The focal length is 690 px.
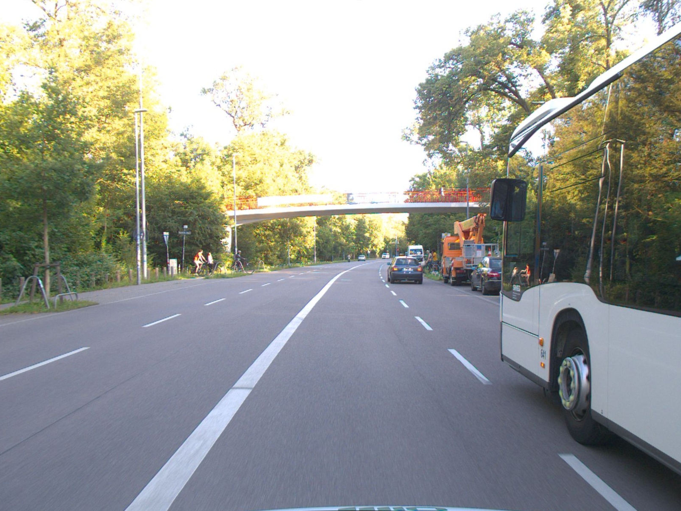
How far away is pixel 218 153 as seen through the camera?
77.3 metres

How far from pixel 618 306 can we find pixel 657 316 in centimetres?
57

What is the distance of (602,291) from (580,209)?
0.95m

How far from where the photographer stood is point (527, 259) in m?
7.19

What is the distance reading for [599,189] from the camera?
548cm

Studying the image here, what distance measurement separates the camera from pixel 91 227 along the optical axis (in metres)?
31.6

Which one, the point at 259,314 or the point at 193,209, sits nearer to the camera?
the point at 259,314

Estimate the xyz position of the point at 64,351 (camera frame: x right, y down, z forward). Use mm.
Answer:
(-4289, 1420, 10790)

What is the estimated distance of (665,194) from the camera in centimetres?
423

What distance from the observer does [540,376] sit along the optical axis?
6.82 metres

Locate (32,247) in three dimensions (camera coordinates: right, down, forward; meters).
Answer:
(-11.27, -0.28, 25.42)

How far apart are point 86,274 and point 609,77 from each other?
2884 cm

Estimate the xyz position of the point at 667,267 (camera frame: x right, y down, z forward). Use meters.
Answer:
(2.26, 0.08, 4.71)

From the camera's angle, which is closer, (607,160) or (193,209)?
(607,160)

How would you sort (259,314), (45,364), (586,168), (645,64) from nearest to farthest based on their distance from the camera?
(645,64) < (586,168) < (45,364) < (259,314)

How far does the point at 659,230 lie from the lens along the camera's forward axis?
5.15 m

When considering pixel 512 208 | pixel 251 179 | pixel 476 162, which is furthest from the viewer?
pixel 251 179

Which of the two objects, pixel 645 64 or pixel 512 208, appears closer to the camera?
pixel 645 64

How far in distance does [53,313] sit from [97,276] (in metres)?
14.0

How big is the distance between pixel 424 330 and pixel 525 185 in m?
6.96

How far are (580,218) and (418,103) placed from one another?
1438 inches

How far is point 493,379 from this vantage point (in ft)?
28.1

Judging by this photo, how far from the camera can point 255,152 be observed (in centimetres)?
7566
